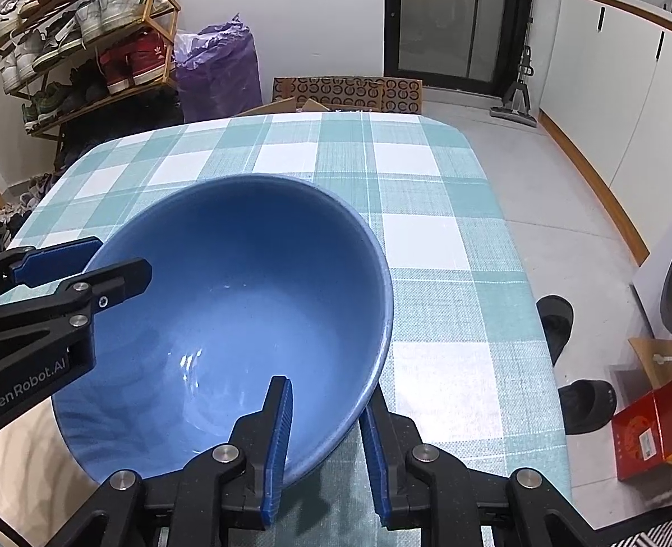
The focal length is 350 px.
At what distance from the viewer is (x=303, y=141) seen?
45.0 centimetres

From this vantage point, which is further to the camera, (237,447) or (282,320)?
(282,320)

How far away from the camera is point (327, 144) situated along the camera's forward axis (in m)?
0.443

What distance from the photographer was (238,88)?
2.863 ft

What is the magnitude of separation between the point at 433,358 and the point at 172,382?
180 millimetres

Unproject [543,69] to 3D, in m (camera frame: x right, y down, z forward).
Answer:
(1.119, -1.129, 1.366)

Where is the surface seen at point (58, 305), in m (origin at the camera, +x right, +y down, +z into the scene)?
(-0.100, 0.009, 0.094)

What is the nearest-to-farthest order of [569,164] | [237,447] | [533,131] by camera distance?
[237,447] → [569,164] → [533,131]

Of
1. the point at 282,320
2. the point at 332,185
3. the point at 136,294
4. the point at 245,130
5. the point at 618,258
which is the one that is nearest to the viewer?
the point at 136,294

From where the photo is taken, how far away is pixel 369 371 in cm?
10.8

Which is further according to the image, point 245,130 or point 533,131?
point 533,131

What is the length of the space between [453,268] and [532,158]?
1395mm

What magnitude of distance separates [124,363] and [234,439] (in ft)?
0.402

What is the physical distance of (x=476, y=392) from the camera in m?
0.221

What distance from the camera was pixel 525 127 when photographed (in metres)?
1.540

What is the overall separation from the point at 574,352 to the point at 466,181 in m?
0.633

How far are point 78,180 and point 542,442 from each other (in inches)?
27.54

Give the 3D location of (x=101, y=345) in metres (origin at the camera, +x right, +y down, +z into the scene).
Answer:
(-0.130, 0.037, 0.156)

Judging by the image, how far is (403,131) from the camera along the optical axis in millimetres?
468

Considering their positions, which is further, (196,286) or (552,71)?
(552,71)

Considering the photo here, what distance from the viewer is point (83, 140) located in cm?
98.3

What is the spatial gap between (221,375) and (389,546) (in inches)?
5.77

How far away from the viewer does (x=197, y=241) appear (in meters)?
0.197
